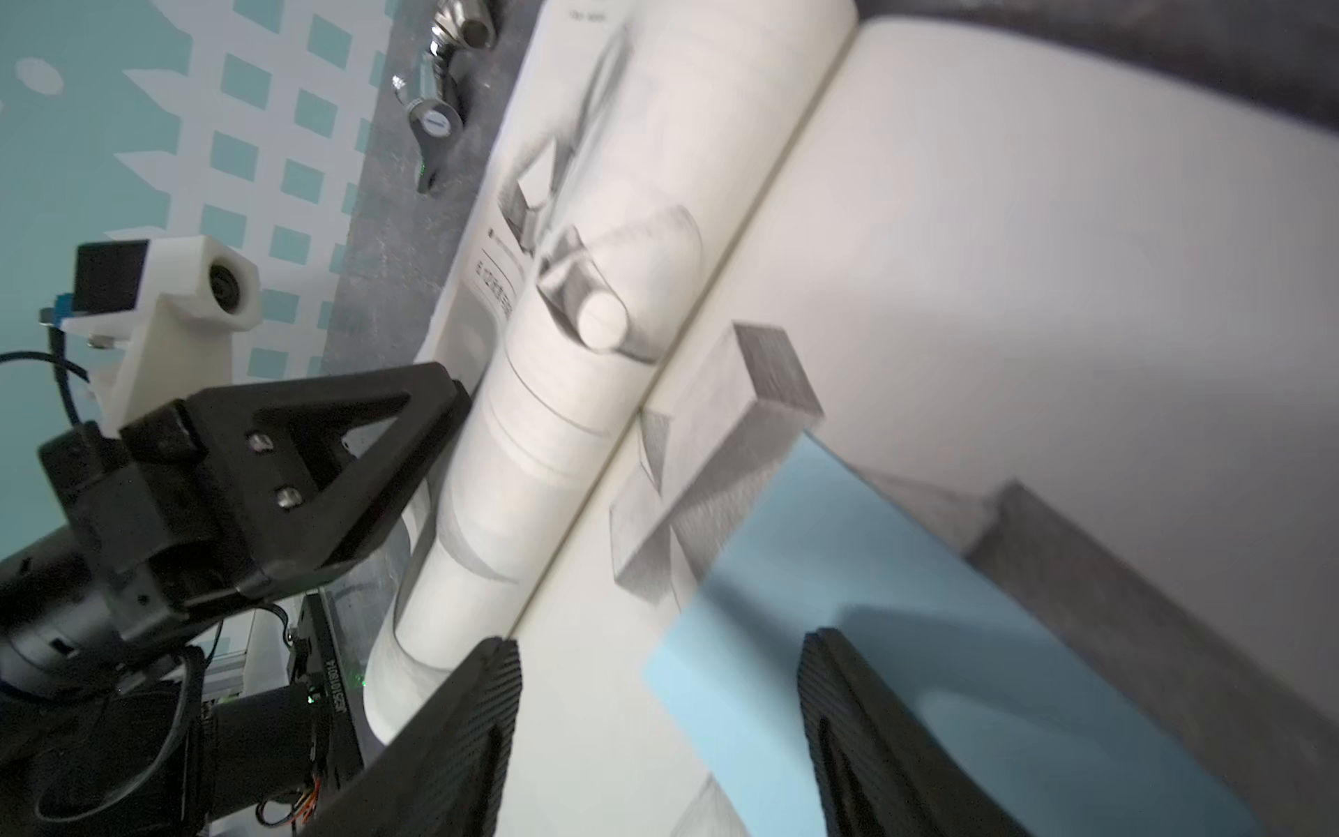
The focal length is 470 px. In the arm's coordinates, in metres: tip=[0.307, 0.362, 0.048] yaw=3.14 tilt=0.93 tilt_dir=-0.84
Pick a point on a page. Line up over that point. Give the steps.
Page: at (1025, 286)
Going straight down, the gripper lands at: (741, 641)
Error right in the picture ≈ 0.063 m
Error up in the picture ≈ 0.067 m
Picture right, in the arm's axes = (cos(yaw), sin(yaw)) = (cos(3.14), sin(3.14)) = (-1.000, 0.002)
Picture up, in the arm's axes = (-sin(yaw), cos(yaw)) = (-0.002, -1.000)
Move = error right * picture right + error up * picture up = 0.063 * (-1.000, 0.002) + 0.067 * (-0.002, -1.000) = (-0.063, -0.067) m
Target = tip + move = (0.307, 0.362) + (-0.063, -0.067) = (0.244, 0.295) m
Distance to move = sqrt((-0.063)^2 + (-0.067)^2) = 0.092 m
Lined up before the move (within 0.02 m)? 0.092 >= 0.02, so no
